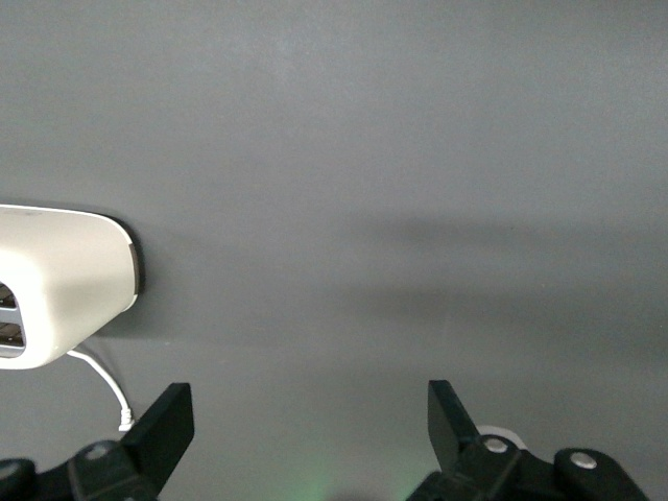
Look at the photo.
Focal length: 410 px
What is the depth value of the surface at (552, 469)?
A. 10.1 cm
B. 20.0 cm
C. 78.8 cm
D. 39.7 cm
A. 10.1 cm
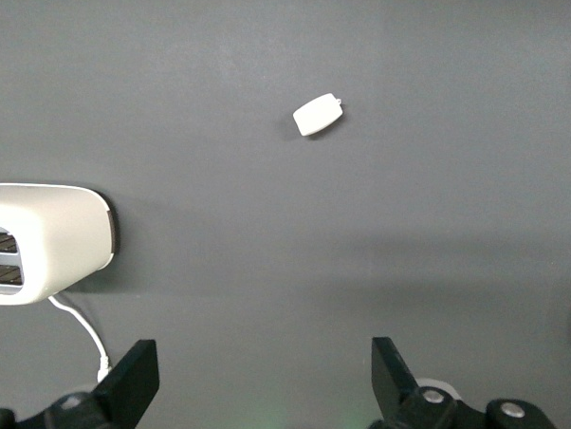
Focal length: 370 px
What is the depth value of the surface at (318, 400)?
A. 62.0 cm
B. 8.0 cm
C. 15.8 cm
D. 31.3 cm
A. 62.0 cm
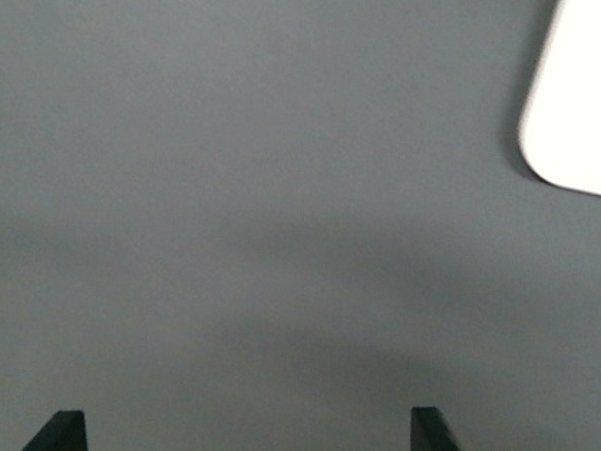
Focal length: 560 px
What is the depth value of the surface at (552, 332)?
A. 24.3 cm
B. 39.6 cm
B. 39.6 cm
